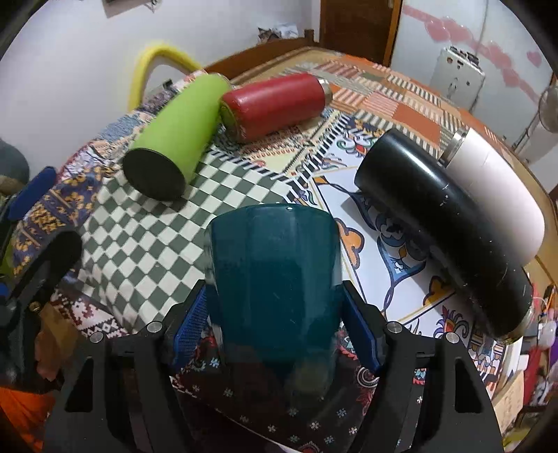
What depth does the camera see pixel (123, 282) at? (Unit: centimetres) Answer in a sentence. The depth is 14.5 centimeters.
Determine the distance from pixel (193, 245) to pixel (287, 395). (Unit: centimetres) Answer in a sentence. They're about 12.7 centimeters apart.
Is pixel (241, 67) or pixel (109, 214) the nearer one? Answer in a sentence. That's pixel (109, 214).
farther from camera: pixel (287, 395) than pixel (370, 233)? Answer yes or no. no
